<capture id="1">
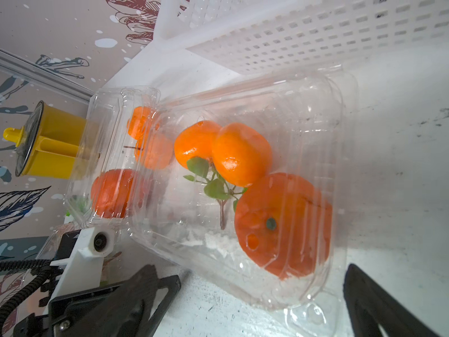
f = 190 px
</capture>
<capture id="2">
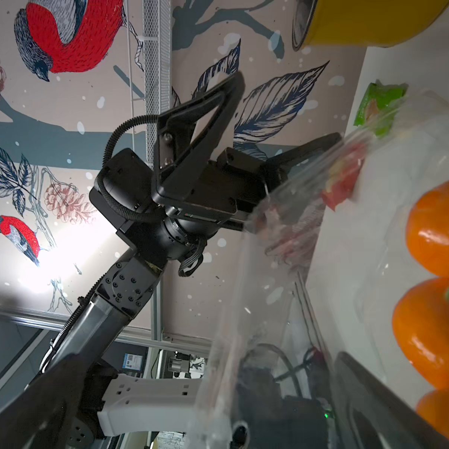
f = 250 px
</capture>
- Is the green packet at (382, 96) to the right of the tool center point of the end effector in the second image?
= Yes
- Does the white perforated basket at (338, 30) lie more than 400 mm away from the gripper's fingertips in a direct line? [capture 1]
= No
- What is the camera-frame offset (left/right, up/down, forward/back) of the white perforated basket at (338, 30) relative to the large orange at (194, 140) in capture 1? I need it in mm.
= right 125; up 74; back 45
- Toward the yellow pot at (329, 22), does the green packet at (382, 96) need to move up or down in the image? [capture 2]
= up
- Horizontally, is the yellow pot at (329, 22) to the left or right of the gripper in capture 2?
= right
